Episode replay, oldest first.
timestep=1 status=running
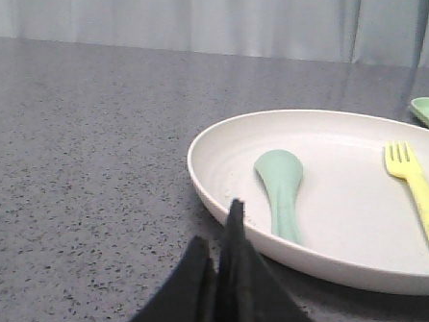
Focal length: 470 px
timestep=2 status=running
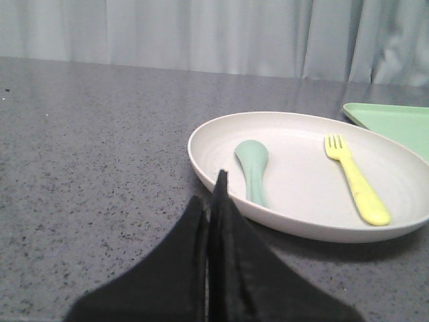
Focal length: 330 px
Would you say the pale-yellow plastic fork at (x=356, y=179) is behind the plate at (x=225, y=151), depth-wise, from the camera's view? No
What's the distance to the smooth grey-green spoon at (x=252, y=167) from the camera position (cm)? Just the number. 31.8
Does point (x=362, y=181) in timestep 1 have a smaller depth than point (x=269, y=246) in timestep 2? No
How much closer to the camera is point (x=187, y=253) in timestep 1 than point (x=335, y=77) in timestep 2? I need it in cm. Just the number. 66.9
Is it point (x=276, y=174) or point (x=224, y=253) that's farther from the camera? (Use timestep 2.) point (x=276, y=174)
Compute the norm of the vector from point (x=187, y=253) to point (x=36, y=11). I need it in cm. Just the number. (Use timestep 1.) 71.3
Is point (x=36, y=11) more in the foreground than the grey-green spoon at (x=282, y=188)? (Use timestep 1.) No
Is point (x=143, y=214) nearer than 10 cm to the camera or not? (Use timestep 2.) No
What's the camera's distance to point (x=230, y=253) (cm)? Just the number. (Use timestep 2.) 8.2
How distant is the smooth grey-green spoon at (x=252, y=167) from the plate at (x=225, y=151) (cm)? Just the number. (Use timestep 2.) 5.1
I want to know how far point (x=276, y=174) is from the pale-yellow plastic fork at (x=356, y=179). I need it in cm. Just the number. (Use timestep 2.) 7.4
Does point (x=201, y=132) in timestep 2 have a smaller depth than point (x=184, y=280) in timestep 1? No
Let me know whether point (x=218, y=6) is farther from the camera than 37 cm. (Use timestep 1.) Yes
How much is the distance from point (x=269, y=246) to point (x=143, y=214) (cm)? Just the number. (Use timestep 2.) 9.8
